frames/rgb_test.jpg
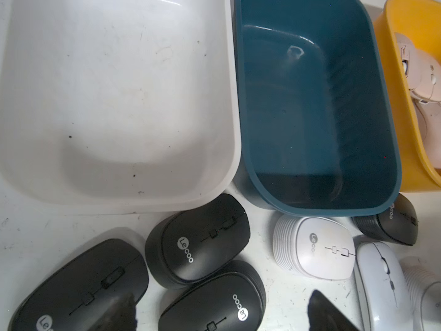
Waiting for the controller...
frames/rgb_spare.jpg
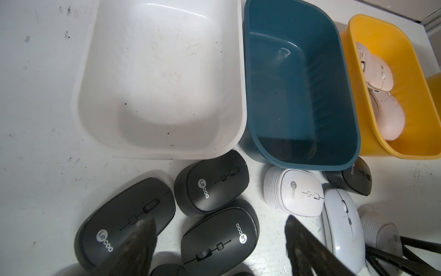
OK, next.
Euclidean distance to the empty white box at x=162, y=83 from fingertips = 19.1 centimetres.
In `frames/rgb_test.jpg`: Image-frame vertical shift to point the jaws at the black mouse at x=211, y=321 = Down.
